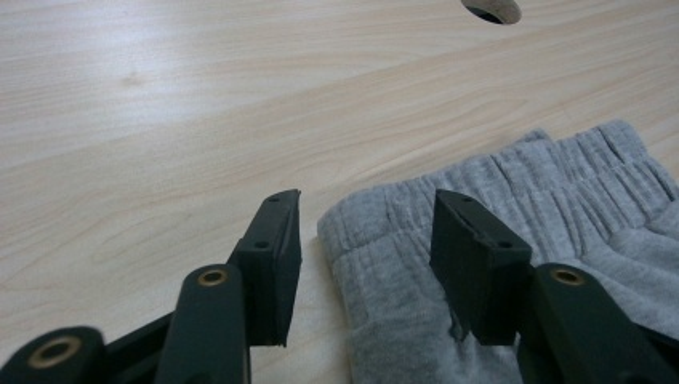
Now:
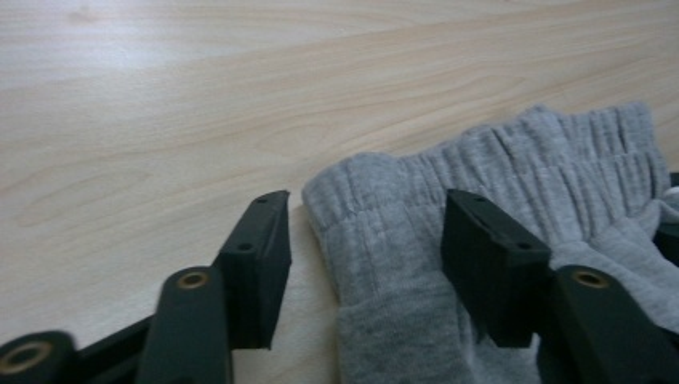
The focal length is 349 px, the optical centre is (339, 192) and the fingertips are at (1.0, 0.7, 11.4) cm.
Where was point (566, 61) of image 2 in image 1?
[569, 79]
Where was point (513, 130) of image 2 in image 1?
[509, 157]
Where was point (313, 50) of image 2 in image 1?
[326, 91]
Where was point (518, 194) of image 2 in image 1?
[517, 215]
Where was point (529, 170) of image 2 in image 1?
[525, 193]
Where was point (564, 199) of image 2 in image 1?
[557, 220]
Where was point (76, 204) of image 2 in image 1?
[135, 242]
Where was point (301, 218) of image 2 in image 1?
[316, 248]
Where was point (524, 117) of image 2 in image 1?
[518, 146]
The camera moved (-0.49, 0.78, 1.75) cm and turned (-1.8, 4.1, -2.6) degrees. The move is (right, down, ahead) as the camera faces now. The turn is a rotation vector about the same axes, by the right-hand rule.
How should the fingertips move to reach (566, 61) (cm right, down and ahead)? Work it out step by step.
Same point in image 1: (569, 79)
Lens distortion: small
Corrected for the turn = (569, 79) rotated by (1.8, -4.1, 2.6) degrees = (542, 82)
Parallax in x = 542 − 566 = -24 px
Pixels from centre = 542 − 339 = 203 px
Depth = (focal length × move right − pixels from centre × move ahead) / parallax = (349 × (-0.49) − 203 × 1.75) / (-24) = (-171.01 − 355.25) / (-24) = -526.26 / (-24) = 21.9 cm
Right of the camera ≈ 14.4 cm
Down from the camera ≈ -8.3 cm
Offset = (right, down, depth) − fingertips = (14.4, -8.3, 21.9) − (1.0, 0.7, 11.4) = (13.4, -9.0, 10.5) cm
Between the fingers? no
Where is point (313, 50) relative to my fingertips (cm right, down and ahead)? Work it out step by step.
Same point in image 1: (326, 91)
Lens distortion: small
Corrected for the turn = (326, 91) rotated by (1.8, -4.1, 2.6) degrees = (306, 77)
Parallax in y = 77 − 50 = 27 px
Pixels from centre = 77 − 192 = -115 px
Depth = (focal length × move down − pixels from centre × move ahead) / parallax = (349 × 0.78 − (-115) × 1.75) / 27 = (272.22 − (-201.25)) / 27 = 473.47 / 27 = 17.5 cm
Right of the camera = (x − centre x) × depth / focal length = (313 − 339) × 17.5 / 349 = -1.3 cm
Down from the camera = (y − centre y) × depth / focal length = (50 − 192) × 17.5 / 349 = -7.1 cm
Offset = (right, down, depth) − fingertips = (-1.3, -7.1, 17.5) − (1.0, 0.7, 11.4) = (-2.3, -7.8, 6.1) cm
Between the fingers? no
